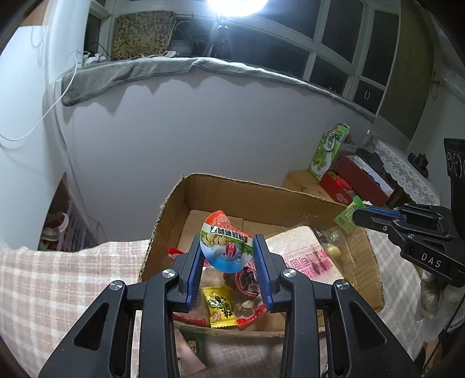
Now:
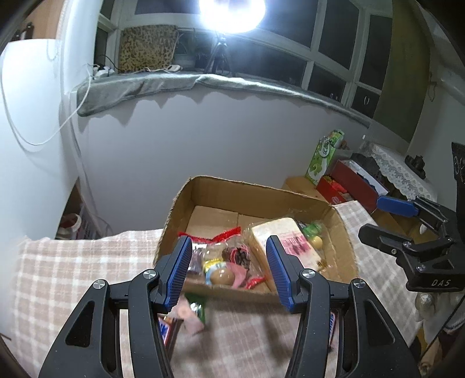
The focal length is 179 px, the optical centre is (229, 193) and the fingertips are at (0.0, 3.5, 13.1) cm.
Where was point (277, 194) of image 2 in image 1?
[290, 196]
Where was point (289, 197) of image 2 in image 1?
[304, 200]
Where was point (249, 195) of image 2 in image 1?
[256, 197]
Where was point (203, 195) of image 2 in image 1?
[199, 197]
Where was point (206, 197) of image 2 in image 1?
[203, 199]
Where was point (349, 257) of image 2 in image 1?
[372, 273]
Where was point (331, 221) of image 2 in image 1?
[349, 228]
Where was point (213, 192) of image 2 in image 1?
[212, 193]
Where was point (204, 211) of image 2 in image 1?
[201, 217]
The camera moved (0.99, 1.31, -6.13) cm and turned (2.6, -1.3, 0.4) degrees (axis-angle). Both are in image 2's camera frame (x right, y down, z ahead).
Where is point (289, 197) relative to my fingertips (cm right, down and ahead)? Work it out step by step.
Match in image 1: (304, 200)
Lens distortion: too large to triangulate
Estimated depth ≈ 29.2 cm
Right of the camera ≈ 10.2 cm
Down from the camera ≈ 0.7 cm
From the fingertips = (right, down, depth) − fingertips = (10.2, 0.7, 29.2) − (0.0, 3.5, 13.1) = (10.2, -2.8, 16.1) cm
If I closed now, would that point be between the fingertips? no
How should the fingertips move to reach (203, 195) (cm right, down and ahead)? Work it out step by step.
Match in image 1: (199, 197)
Lens distortion: small
With the camera's turn undone = (199, 197) rotated by (-2.6, 1.3, -0.4) degrees = (203, 205)
Shift in y = 205 − 195 = 10 px
Pixels from centre = 205 − 193 = 12 px
Depth = (focal length × move down − pixels from centre × move ahead) / shift = (179 × 1.31 − 12 × (-6.13)) / 10 = (234.49 − (-73.56)) / 10 = 308.05 / 10 = 30.8 cm
Right of the camera = (x − centre x) × depth / focal length = (203 − 229) × 30.8 / 179 = -4.5 cm
Down from the camera = (y − centre y) × depth / focal length = (195 − 193) × 30.8 / 179 = 0.3 cm
From the fingertips = (right, down, depth) − fingertips = (-4.5, 0.3, 30.8) − (0.0, 3.5, 13.1) = (-4.5, -3.2, 17.7) cm
If I closed now, would that point be between the fingertips? no
